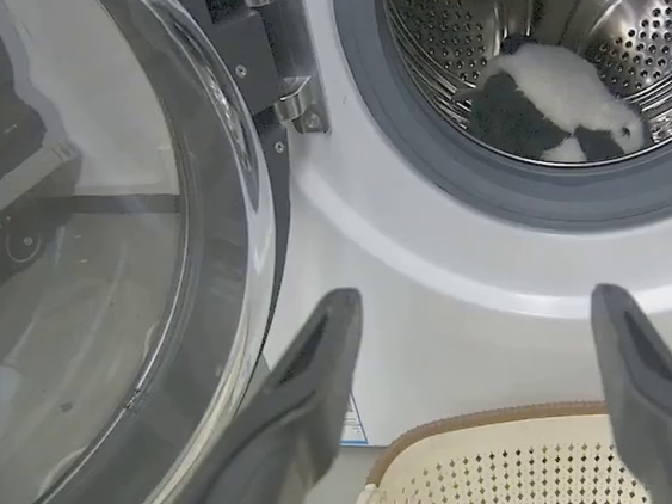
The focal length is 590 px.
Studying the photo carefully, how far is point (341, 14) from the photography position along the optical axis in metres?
0.404

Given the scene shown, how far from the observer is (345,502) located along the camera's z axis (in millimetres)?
646

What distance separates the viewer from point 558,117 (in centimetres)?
58.2

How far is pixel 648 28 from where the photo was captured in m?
0.631

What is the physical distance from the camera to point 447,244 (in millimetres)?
488

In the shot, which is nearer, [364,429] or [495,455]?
[495,455]

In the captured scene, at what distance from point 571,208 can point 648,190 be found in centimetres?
6.2

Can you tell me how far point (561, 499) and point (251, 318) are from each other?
0.412 m

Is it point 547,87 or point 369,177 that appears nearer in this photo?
point 369,177

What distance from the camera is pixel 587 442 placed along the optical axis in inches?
20.00

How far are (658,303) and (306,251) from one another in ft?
0.989

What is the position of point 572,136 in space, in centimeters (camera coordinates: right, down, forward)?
(24.5, -12.3, 58.1)

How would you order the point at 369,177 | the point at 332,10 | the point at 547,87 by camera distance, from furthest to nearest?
the point at 547,87 > the point at 369,177 > the point at 332,10

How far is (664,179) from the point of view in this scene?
1.321 ft

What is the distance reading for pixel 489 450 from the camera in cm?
52.8

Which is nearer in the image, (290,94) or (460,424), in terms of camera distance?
(290,94)

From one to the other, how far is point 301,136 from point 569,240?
0.228 m

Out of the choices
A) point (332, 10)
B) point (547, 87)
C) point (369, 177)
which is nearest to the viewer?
point (332, 10)

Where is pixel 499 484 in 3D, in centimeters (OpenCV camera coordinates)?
(15.7, 23.1, 54.8)

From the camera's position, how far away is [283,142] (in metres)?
0.416

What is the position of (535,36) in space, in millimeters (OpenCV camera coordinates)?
(249, -276, 711)

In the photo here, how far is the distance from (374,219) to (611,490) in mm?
360

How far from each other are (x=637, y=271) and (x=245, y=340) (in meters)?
0.322
